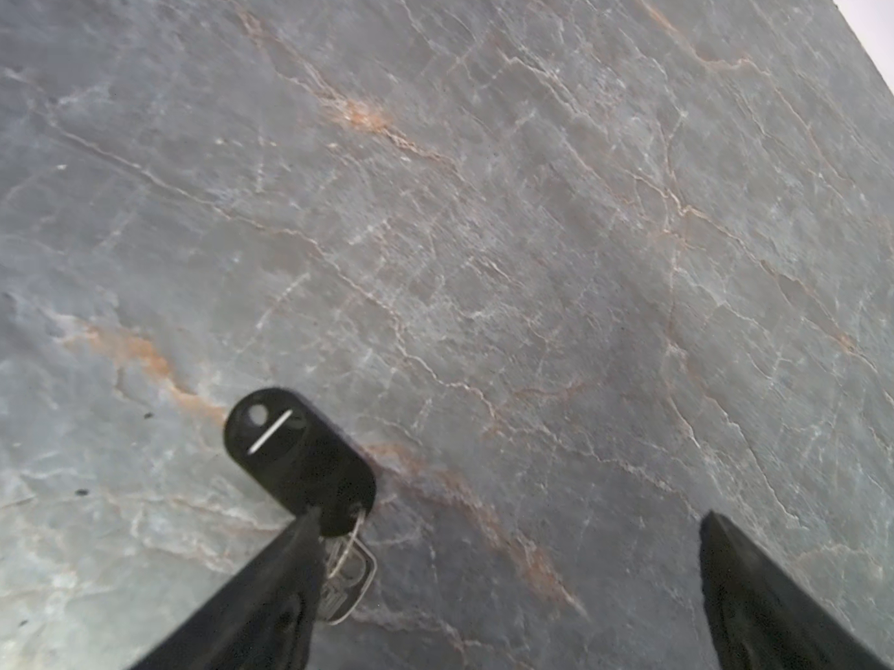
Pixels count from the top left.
Q1. How far does the black key seen at (297, 456) sit to either side of the jaws?
(A) right: 6.1 cm
(B) left: 6.1 cm
A1. B

